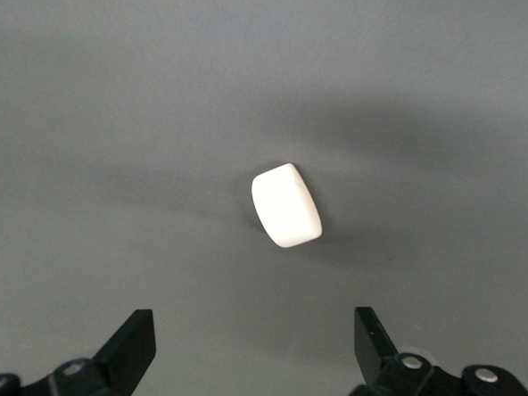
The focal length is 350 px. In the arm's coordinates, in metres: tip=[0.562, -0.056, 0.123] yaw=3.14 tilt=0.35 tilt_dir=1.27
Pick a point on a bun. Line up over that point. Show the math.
Bun: at (285, 206)
Going straight down, the gripper lands at: (276, 230)
Error right in the image ≈ 0.007 m
Error up in the image ≈ 0.016 m
Image right, in the arm's axes = (cos(yaw), sin(yaw)) = (cos(3.14), sin(3.14)) = (-1.000, 0.002)
Image up, in the arm's axes = (-sin(yaw), cos(yaw)) = (-0.002, -1.000)
Move = error right × image right + error up × image up = 0.007 × (-1.000, 0.002) + 0.016 × (-0.002, -1.000) = (-0.007, -0.016) m
Goal = tip + move = (0.562, -0.056) + (-0.007, -0.016) = (0.555, -0.072) m
Length of the move = √((-0.007)² + (-0.016)²) = 0.017 m
Already lined up (within 0.02 m)? 0.017 < 0.02, so yes
